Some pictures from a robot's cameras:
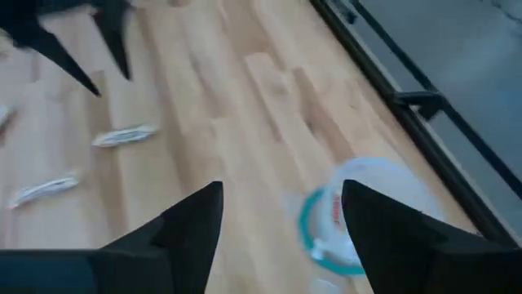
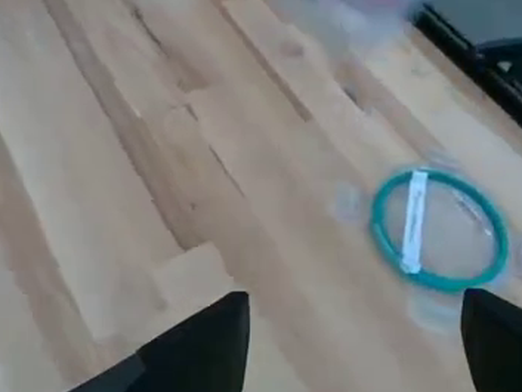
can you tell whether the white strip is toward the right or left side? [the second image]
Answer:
right
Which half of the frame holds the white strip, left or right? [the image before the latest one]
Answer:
left
